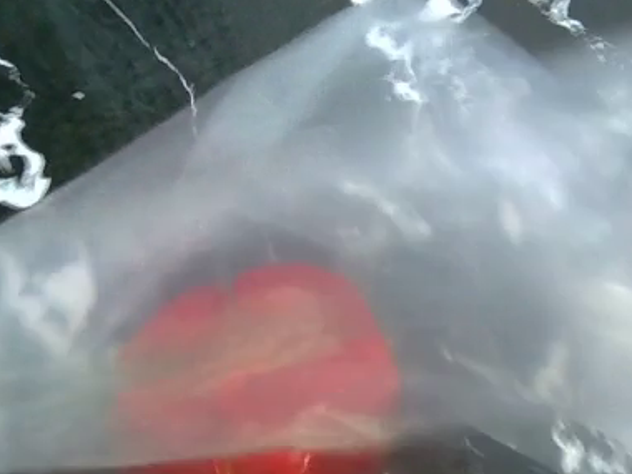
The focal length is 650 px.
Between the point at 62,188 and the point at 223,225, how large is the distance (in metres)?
0.04

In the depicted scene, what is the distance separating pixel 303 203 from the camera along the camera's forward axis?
184 mm

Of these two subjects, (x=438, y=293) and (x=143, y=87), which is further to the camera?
(x=438, y=293)

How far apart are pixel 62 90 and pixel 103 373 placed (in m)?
0.07

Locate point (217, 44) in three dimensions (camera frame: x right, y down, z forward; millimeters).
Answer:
(-27, -51, 178)

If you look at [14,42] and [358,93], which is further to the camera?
[358,93]

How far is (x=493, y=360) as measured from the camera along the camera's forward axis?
21.4cm

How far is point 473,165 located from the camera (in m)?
0.21

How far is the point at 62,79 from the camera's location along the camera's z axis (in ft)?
0.53

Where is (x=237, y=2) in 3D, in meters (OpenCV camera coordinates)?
(-0.022, -0.063, 0.180)

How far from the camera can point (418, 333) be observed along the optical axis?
202 mm

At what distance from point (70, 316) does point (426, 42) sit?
0.423ft

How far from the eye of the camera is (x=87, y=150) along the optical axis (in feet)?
0.54

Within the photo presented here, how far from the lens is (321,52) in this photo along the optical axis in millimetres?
189

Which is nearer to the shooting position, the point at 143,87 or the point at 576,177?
the point at 143,87

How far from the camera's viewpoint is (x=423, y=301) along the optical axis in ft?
0.66

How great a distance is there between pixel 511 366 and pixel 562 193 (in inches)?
2.34

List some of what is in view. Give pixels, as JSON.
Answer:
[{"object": "clear film", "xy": [531, 233]}, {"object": "red pepper", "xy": [256, 383]}]
